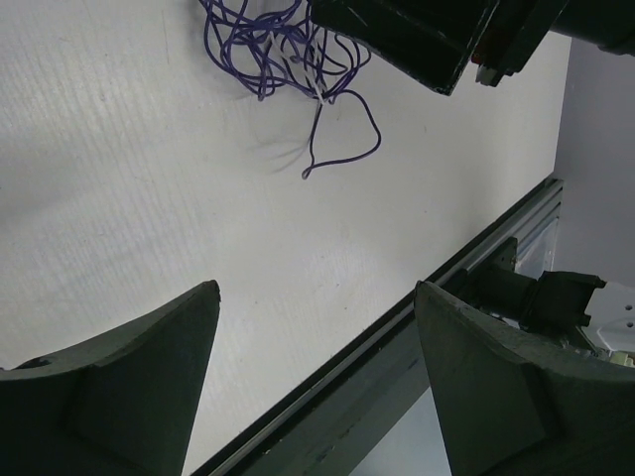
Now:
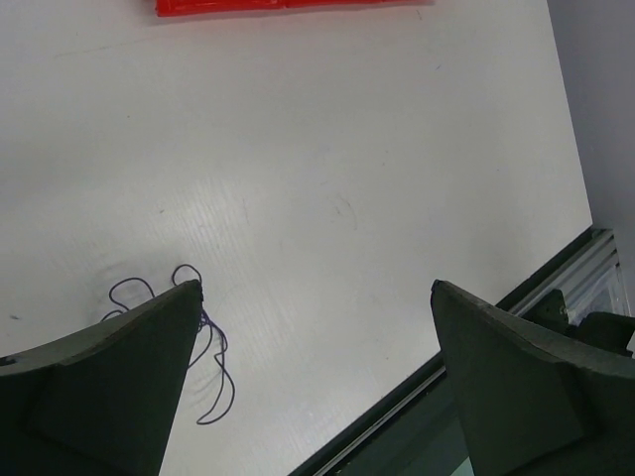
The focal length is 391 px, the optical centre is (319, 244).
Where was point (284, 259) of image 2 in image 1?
[226, 146]
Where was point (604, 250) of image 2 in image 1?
[553, 201]
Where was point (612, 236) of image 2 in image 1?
[561, 188]
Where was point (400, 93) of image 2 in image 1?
out of view
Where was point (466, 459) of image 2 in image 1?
[401, 416]
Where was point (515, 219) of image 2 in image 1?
[499, 151]
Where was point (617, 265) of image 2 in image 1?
[557, 218]
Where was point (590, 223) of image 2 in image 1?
[551, 171]
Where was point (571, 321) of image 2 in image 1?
[516, 270]
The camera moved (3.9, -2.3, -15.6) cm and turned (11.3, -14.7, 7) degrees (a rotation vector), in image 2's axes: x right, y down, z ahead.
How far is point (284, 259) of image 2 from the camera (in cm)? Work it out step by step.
Match in image 1: (226, 146)
Lens distortion: small
With the camera's turn undone = (226, 146) rotated by (-11.3, 14.7, -7) degrees = (323, 232)
Parallax in x = 323 − 284 = 39 px
Pixels from centre = 323 − 319 = 4 px
Depth = (focal length × move right − pixels from centre × move ahead) / parallax = (391 × 3.9 − 4 × (-15.6)) / 39 = (1524.9 − (-62.4)) / 39 = 1587.3 / 39 = 40.7 cm
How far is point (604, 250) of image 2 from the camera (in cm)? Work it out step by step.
Match in image 1: (553, 201)
Lens distortion: small
With the camera's turn undone = (553, 201) rotated by (-11.3, 14.7, -7) degrees = (710, 236)
Parallax in x = 710 − 604 = 106 px
Pixels from centre = 710 − 319 = 391 px
Depth = (focal length × move right − pixels from centre × move ahead) / parallax = (391 × 3.9 − 391 × (-15.6)) / 106 = (1524.9 − (-6099.6)) / 106 = 7624.5 / 106 = 71.9 cm
